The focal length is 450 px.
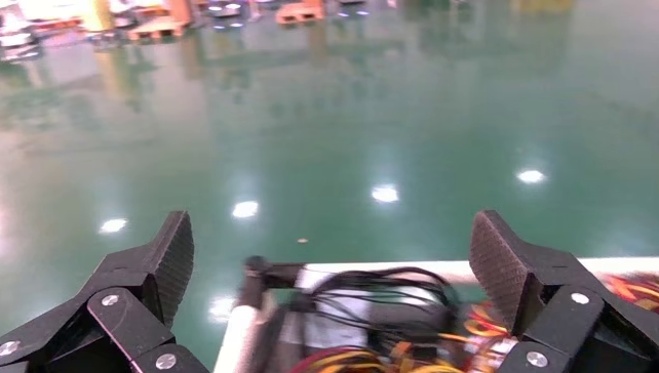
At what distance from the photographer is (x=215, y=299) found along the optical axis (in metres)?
1.840

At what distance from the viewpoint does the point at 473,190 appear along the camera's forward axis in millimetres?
2492

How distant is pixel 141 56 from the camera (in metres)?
5.542

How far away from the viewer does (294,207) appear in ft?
7.950

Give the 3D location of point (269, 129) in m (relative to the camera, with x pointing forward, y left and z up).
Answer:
(3.353, 0.455, 0.425)

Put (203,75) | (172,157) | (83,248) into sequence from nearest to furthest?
(83,248) → (172,157) → (203,75)

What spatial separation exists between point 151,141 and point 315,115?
1265mm

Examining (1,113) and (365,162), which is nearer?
(365,162)

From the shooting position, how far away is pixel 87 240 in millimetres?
2220

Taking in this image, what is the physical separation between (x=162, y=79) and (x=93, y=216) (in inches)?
102.38

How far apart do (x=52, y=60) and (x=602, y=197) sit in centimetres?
618.0

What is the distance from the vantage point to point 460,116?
11.103ft

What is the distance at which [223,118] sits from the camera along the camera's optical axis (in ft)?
11.782

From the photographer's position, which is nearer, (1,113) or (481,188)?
(481,188)

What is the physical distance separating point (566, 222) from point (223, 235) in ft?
5.486

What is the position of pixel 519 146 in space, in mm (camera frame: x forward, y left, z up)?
(2927, -1203, 255)

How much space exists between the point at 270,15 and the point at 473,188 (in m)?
5.763

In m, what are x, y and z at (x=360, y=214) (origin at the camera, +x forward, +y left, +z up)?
(2.327, -0.157, -0.147)

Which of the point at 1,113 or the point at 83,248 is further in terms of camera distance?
the point at 1,113

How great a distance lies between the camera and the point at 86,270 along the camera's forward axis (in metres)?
2.010

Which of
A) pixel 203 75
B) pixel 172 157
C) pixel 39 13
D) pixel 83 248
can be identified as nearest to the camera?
pixel 83 248

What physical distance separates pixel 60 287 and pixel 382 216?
1556 millimetres

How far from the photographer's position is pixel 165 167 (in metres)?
2.895
